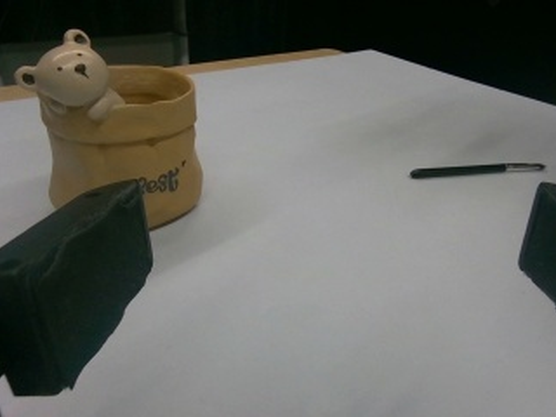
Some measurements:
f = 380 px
> whether the surface at x=320, y=138 is farther from the viewer than the surface at x=249, y=183
yes
> For this photo, is the surface at x=390, y=68 or the surface at x=456, y=324 closer to the camera?
the surface at x=456, y=324
> Of the two, the surface at x=216, y=228 and the surface at x=443, y=35, which one is farther back?
the surface at x=443, y=35
> how far away is the surface at x=348, y=365 from the camera in this shot
Use inches.
about 6.5 inches
